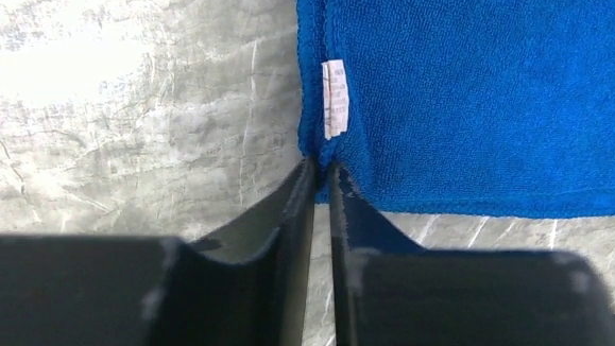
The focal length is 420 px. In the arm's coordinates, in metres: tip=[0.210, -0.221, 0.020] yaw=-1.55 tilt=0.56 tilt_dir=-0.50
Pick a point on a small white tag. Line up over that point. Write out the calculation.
Small white tag: pixel (336, 96)
Where the gripper would land: (317, 161)
Gap right in the picture ≈ 0.006 m
Gap up in the picture ≈ 0.026 m
Picture right, in the arm's axes = (cos(yaw), sin(yaw)) = (cos(-1.55), sin(-1.55)) = (0.021, -1.000)
Picture up, in the arm's axes = (-sin(yaw), cos(yaw)) = (1.000, 0.021)
Move = gap right × picture right + gap up × picture up = 0.006 × (0.021, -1.000) + 0.026 × (1.000, 0.021) = (0.026, -0.005) m
Goal = tip + move = (0.210, -0.221) + (0.026, -0.005) = (0.236, -0.226) m
Length of the move = √(0.026² + (-0.005)²) = 0.026 m
Lined up to begin with (within 0.02 m)? 0.026 ≥ 0.02, so no
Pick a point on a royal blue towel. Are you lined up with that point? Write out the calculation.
Royal blue towel: pixel (494, 2)
Where the gripper would land: (317, 161)
Gap right in the picture ≈ 0.063 m
Gap up in the picture ≈ 0.056 m
Picture right, in the arm's axes = (cos(yaw), sin(yaw)) = (cos(-1.55), sin(-1.55)) = (0.021, -1.000)
Picture up, in the arm's axes = (-sin(yaw), cos(yaw)) = (1.000, 0.021)
Move = gap right × picture right + gap up × picture up = 0.063 × (0.021, -1.000) + 0.056 × (1.000, 0.021) = (0.057, -0.062) m
Goal = tip + move = (0.210, -0.221) + (0.057, -0.062) = (0.267, -0.283) m
Length of the move = √(0.057² + (-0.062)²) = 0.084 m
Lined up (within 0.02 m)? 0.084 ≥ 0.02, so no
